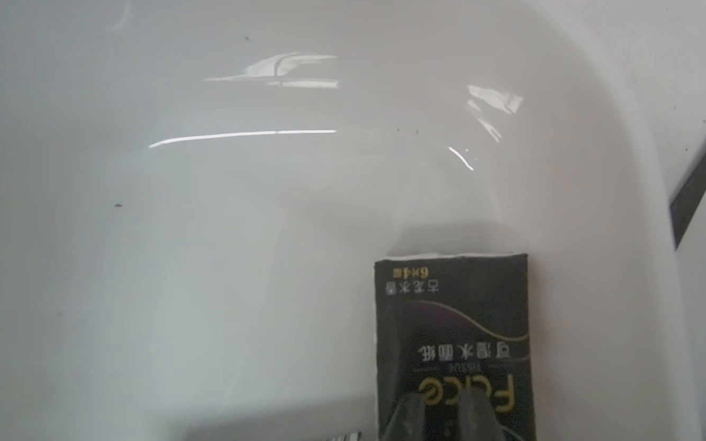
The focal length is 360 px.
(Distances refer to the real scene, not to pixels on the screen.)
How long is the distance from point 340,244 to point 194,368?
0.188 feet

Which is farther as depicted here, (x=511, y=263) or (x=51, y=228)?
(x=51, y=228)

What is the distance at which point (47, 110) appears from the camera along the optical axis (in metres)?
0.125

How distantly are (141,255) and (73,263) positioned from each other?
0.019 metres

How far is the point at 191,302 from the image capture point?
0.409 feet

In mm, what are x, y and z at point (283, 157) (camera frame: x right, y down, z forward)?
(-22, -20, 124)

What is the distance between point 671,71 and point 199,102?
0.192 m

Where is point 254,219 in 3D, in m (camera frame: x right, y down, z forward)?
(-0.031, -0.001, 0.125)

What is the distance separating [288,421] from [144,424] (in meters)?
0.042

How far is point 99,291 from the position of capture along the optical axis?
4.91 inches

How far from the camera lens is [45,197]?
0.126 metres

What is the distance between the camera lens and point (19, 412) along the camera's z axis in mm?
122

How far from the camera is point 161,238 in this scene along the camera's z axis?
0.126m

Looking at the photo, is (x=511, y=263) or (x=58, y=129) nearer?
(x=511, y=263)

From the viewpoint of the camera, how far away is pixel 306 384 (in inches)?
4.84

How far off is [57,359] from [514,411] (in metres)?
0.135

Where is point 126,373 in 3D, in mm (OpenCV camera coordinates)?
(-67, 43, 123)

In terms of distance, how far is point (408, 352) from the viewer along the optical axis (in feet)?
0.334

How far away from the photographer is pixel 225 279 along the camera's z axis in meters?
0.125

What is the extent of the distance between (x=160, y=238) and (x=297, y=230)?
0.140 feet
